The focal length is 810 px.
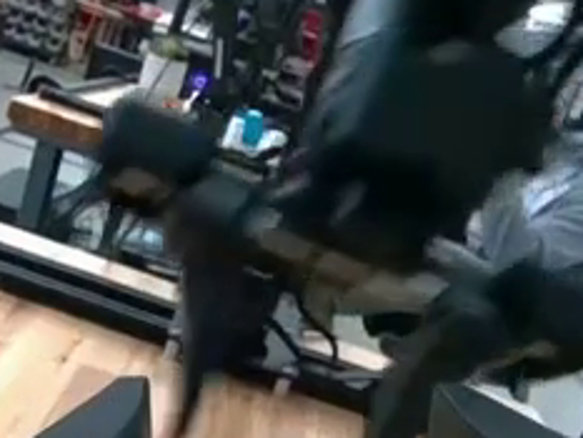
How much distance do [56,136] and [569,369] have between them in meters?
1.59

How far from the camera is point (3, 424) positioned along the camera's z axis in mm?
543

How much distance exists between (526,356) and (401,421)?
0.153 ft

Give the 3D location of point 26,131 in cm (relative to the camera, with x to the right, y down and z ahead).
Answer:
(-58.1, -19.0, 175.0)

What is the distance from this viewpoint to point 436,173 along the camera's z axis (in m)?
0.24

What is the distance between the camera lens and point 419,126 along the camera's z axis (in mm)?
237

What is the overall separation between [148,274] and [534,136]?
68.4cm

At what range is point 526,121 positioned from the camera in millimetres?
248

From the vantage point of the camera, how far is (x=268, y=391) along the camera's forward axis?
74.7cm

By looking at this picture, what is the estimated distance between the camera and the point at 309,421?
0.71 meters

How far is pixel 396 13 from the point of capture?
0.25m

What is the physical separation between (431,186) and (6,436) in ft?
1.33

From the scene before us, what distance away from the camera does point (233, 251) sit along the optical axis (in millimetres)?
274

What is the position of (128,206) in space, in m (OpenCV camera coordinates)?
(-0.056, -0.004, 0.274)

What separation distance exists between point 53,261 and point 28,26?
4.51 meters

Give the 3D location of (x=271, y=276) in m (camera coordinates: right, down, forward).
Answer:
(-0.008, 0.020, 0.282)

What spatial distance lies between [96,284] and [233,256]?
1.858 ft

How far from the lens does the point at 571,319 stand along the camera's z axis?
0.898 feet
